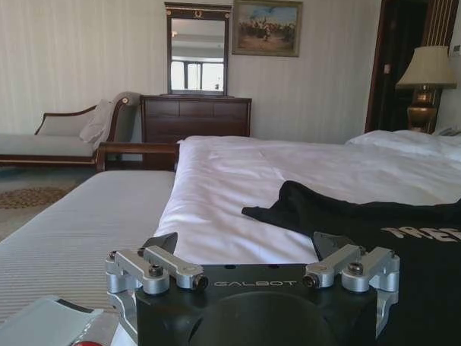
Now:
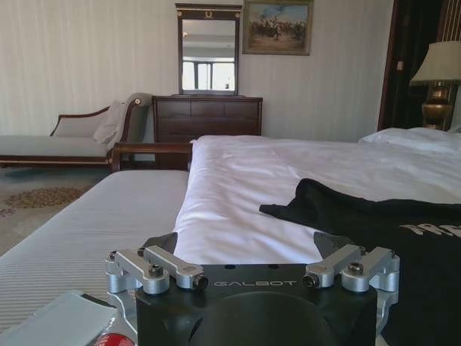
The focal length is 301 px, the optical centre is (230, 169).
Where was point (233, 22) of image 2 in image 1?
[223, 22]
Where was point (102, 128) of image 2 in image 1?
[88, 127]
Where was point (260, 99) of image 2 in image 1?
[249, 100]
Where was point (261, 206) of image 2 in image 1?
[244, 208]
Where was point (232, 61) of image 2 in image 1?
[222, 62]
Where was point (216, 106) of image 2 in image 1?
[204, 106]
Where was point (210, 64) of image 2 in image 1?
[200, 64]
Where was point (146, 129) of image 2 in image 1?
[134, 129]
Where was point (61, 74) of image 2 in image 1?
[47, 71]
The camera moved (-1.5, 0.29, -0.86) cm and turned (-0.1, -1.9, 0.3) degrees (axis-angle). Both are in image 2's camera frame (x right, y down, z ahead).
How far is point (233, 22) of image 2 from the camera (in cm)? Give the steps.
Same point in image 1: (223, 22)
Lens distortion: small
With the camera's turn undone = (223, 22) rotated by (0.1, 1.9, -0.3) degrees = (232, 21)
Shift in x = 232 − 233 = -1 px, too small to triangulate
Estimated depth ≈ 341.3 cm
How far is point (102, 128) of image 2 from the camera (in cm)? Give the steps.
Same point in image 1: (88, 127)
Lens distortion: small
With the camera's turn undone = (88, 127) rotated by (0.1, 1.9, -0.3) degrees = (100, 128)
Shift in x = 100 − 102 = -2 px, too small to triangulate
Estimated depth ≈ 318.5 cm
